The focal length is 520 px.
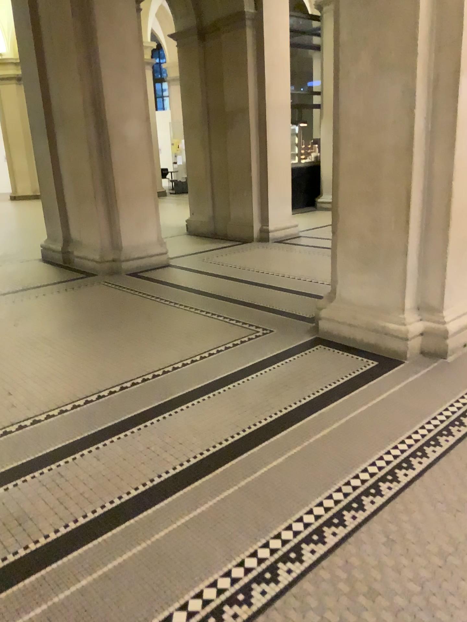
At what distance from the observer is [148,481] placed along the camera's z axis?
88.7 inches

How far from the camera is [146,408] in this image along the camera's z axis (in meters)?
2.91

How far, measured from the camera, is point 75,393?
3.14 meters

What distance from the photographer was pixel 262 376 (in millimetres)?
3260

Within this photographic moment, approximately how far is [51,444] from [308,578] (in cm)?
148

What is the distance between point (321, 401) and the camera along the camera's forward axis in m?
2.90

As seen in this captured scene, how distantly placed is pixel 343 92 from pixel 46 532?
301 cm

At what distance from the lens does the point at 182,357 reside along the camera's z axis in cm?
361

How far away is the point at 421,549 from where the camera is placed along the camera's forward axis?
1.81 metres

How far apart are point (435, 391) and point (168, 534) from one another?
176cm

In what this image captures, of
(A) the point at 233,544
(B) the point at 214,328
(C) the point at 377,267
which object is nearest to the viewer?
(A) the point at 233,544

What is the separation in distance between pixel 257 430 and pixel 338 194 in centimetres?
180

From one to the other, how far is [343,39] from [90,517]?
3.11 metres

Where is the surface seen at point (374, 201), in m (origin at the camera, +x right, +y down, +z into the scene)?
(0.94, -0.68, 3.41)

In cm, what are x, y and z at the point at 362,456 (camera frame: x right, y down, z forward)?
(59, 70, 235)

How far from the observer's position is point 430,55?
3021 mm

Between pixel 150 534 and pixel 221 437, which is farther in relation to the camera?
pixel 221 437

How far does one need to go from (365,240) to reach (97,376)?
2017mm

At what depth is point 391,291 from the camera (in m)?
3.47

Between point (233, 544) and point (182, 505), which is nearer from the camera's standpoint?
point (233, 544)

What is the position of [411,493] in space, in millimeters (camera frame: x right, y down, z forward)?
(732, 776, 2111)

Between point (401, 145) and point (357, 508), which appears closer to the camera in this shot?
point (357, 508)

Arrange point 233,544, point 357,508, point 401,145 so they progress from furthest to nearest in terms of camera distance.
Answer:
point 401,145
point 357,508
point 233,544
